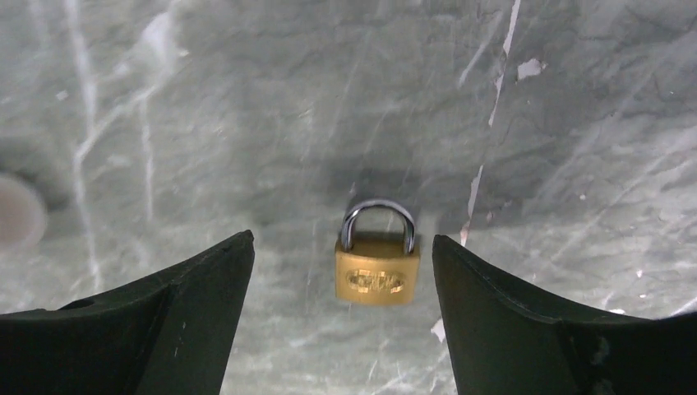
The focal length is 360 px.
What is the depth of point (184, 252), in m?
0.173
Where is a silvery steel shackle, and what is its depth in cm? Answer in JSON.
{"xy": [373, 203], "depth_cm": 14.8}
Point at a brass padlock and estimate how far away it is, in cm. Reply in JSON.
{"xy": [376, 261], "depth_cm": 15.2}
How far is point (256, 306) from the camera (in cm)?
19.4
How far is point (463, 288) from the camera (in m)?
0.104
